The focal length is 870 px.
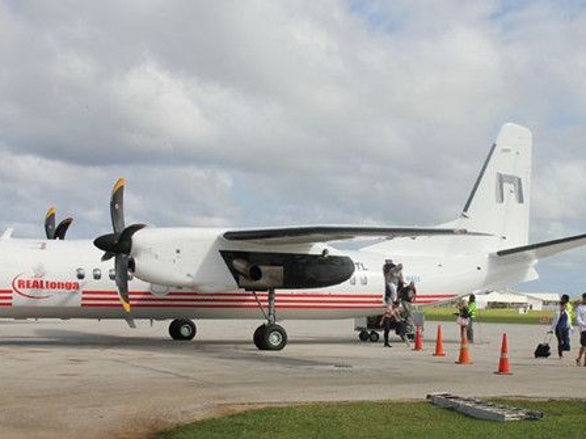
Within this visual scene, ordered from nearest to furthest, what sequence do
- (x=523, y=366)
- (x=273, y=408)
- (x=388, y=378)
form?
(x=273, y=408)
(x=388, y=378)
(x=523, y=366)

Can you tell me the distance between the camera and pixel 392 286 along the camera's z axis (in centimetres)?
2843

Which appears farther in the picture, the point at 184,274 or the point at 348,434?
the point at 184,274

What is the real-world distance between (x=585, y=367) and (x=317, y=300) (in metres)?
9.77

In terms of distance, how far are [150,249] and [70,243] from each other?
4.28m

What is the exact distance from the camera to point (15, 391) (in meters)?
14.0

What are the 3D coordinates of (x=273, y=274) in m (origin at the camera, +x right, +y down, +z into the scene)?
(-0.56, 1.56, 24.69)

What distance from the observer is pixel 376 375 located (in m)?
17.3

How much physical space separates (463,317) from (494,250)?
195 inches

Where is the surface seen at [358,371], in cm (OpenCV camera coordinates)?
(136, 315, 1809)

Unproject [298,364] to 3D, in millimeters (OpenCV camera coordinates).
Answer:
(119, 3307, 19828)

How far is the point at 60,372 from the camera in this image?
17135 mm

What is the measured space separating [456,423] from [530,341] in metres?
23.2

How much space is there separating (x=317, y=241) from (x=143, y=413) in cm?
1273

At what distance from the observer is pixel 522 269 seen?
29935 millimetres

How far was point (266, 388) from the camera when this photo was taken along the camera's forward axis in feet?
48.4

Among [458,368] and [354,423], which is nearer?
[354,423]

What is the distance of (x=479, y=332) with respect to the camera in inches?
1573

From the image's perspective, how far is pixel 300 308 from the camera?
92.1 feet

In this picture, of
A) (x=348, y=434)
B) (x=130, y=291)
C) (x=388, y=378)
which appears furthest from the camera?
(x=130, y=291)

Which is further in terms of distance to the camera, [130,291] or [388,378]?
[130,291]

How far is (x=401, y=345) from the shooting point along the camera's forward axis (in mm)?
28773

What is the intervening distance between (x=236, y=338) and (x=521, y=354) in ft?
35.8
